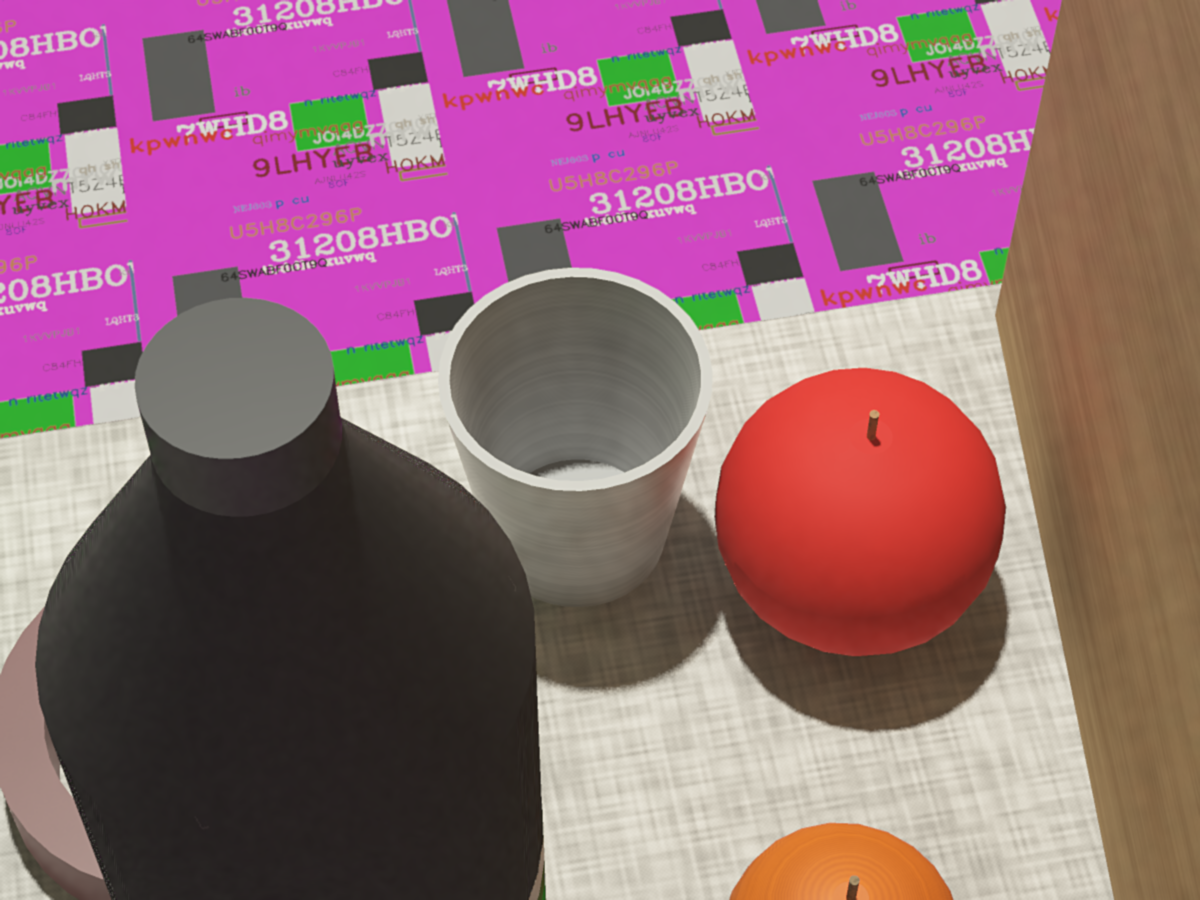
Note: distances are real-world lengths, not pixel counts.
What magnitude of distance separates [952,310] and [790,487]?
14.0cm

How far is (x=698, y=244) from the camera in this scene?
158.5 centimetres

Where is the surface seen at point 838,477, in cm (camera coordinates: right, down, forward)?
(6.2, 0.7, 66.5)

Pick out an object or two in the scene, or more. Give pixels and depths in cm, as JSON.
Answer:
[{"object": "cup", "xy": [577, 416], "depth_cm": 73.6}]

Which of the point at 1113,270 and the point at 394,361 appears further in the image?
the point at 394,361

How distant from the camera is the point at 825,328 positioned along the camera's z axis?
2.563 feet

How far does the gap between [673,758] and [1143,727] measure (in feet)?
0.435

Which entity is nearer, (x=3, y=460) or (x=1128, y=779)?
(x=1128, y=779)

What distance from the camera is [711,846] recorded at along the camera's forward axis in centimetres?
68.4

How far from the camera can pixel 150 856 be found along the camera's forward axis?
43.8cm

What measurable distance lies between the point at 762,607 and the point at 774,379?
10.5 centimetres

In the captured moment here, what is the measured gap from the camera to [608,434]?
2.423 ft

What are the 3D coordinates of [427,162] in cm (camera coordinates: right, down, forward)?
(-10.9, -18.2, 162.2)

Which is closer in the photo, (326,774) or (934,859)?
(326,774)

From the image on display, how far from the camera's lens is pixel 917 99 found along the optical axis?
165.2cm

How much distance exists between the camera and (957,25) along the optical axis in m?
1.688

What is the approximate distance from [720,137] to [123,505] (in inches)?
48.82

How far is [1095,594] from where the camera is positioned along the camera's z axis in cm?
67.5
